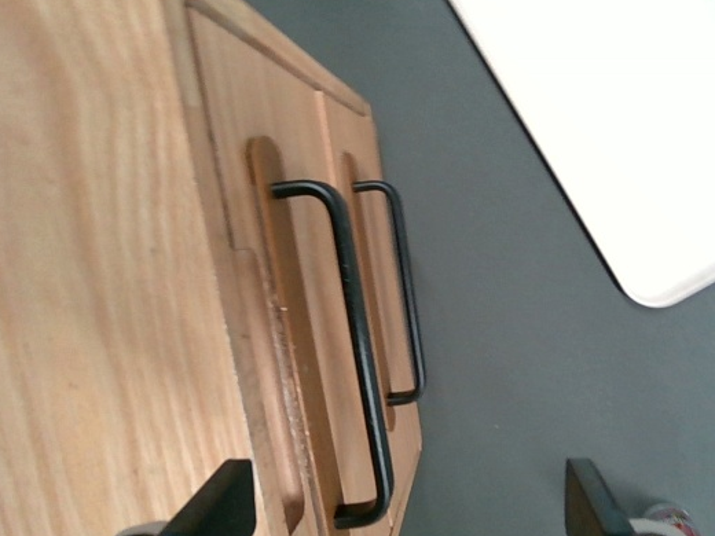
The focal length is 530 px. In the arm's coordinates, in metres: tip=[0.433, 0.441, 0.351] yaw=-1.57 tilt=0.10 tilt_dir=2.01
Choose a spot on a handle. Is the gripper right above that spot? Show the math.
Handle: pixel (355, 514)
Going straight down, the gripper lands at: (461, 278)
Error right in the picture ≈ -0.039 m
Error up in the picture ≈ -0.072 m
Picture right, in the arm's axes = (cos(yaw), sin(yaw)) = (cos(-1.57), sin(-1.57)) = (0.001, -1.000)
Picture up, in the arm's axes = (-sin(yaw), cos(yaw)) = (1.000, 0.001)
Move = error right × picture right + error up × picture up = -0.039 × (0.001, -1.000) + (-0.072) × (1.000, 0.001) = (-0.072, 0.039) m
Goal = tip + move = (0.433, 0.441) + (-0.072, 0.039) = (0.361, 0.480) m
Distance to move = √((-0.072)² + 0.039²) = 0.082 m
Lined up (within 0.02 m)? 0.082 ≥ 0.02, so no
